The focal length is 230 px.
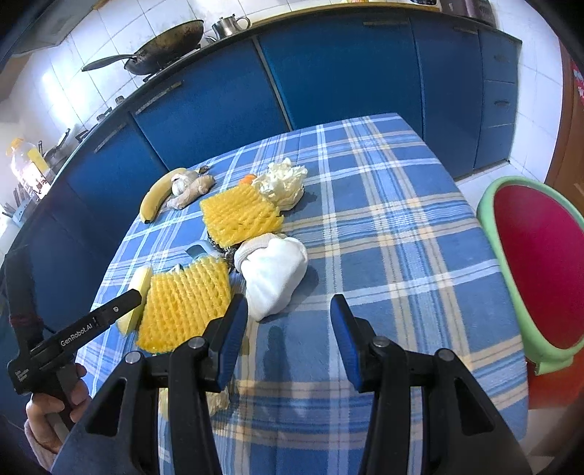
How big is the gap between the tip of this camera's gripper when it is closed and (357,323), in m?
0.047

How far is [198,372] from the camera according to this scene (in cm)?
6.4

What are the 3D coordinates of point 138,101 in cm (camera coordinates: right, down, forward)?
(-40.4, -37.3, 40.6)

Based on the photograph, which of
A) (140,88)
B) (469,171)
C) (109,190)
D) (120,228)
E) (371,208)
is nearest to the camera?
(371,208)

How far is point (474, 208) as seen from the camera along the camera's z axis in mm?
740

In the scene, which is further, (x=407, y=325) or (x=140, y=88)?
(x=140, y=88)

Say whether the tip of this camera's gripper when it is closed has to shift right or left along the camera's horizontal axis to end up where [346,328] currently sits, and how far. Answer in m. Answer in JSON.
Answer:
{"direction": "right", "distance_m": 0.023}

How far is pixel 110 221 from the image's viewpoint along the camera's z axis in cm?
63.2

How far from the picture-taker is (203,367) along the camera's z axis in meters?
0.068

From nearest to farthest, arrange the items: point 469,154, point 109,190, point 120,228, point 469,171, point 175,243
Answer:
point 175,243 → point 109,190 → point 120,228 → point 469,154 → point 469,171

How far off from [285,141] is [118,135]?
19.97 inches

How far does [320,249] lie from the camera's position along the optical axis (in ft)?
0.646

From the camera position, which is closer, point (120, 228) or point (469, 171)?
point (120, 228)

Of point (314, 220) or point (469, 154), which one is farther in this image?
point (469, 154)

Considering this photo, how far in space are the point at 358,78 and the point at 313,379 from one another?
0.675 m

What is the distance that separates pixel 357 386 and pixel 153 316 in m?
0.164

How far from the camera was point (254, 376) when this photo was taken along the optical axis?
0.468 ft

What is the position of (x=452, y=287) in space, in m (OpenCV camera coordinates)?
(0.121, 0.034, 0.133)

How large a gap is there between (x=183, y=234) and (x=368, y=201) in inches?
9.53

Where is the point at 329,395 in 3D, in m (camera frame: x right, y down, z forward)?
(0.025, 0.099, 0.119)

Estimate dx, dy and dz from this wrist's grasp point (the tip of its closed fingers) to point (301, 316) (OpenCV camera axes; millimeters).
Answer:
(7, 20, 34)

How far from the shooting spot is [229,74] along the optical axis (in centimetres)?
42.9

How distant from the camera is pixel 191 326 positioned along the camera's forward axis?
0.145m

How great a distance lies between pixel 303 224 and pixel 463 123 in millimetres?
917

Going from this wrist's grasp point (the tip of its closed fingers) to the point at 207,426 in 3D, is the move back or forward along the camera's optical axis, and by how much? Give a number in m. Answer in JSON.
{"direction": "back", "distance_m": 0.084}

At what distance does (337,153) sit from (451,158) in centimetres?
80.9

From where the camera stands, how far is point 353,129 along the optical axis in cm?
32.2
